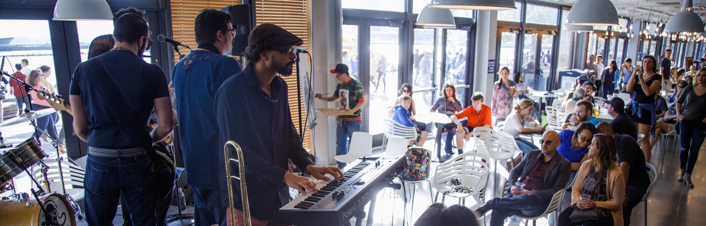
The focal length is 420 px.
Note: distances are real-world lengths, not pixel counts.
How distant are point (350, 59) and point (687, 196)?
4815mm

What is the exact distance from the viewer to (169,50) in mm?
4637

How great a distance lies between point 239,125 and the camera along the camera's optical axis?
5.86 feet

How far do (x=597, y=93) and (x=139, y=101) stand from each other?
1149 cm

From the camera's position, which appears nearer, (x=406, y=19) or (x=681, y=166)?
(x=681, y=166)

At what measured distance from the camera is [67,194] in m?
3.51

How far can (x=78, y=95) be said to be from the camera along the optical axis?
229 cm

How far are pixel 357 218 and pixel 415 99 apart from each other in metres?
6.36

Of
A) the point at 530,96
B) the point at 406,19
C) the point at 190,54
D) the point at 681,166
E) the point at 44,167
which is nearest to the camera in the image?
the point at 190,54

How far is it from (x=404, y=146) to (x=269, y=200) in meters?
3.08

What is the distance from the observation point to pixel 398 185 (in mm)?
2111

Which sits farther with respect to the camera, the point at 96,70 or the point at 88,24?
the point at 88,24

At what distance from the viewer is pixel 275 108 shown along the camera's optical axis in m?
1.95

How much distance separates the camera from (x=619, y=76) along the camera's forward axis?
11.4 m

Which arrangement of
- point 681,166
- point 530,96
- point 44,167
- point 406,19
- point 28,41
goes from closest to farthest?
point 44,167 < point 28,41 < point 681,166 < point 406,19 < point 530,96

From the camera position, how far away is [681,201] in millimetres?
4984

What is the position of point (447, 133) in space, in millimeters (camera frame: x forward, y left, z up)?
(6922, -1550, -332)

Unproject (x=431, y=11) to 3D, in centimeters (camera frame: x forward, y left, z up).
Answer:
(574, -107, 137)

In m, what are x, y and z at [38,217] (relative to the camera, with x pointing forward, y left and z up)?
(2.62, 1.96, -0.65)

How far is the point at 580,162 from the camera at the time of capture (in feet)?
13.4

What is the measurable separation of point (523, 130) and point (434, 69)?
320cm

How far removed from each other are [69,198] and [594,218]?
4.19 meters
